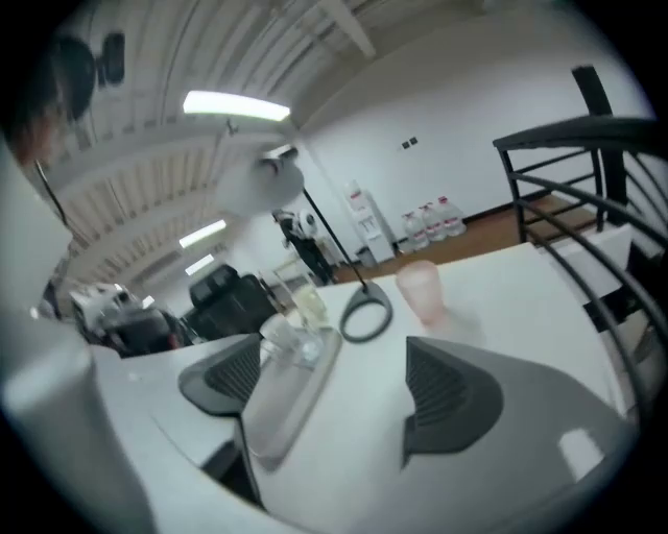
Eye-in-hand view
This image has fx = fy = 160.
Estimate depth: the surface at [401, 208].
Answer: 2028 millimetres
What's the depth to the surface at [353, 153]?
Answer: 1990 millimetres
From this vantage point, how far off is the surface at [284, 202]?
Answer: 294 millimetres
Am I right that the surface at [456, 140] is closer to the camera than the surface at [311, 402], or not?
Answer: nope
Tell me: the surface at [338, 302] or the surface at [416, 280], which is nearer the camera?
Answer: the surface at [416, 280]
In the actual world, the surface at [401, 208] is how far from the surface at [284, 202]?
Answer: 2125 millimetres
